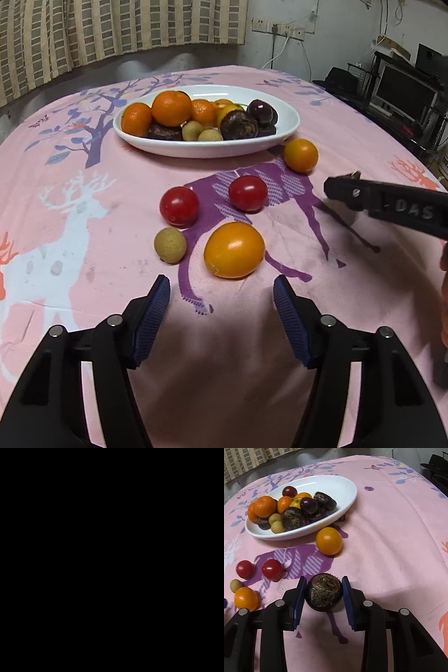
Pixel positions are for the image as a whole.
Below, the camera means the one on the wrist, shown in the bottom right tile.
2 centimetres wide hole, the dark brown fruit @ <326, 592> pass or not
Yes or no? No
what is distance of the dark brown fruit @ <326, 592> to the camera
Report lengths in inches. 4.1 inches
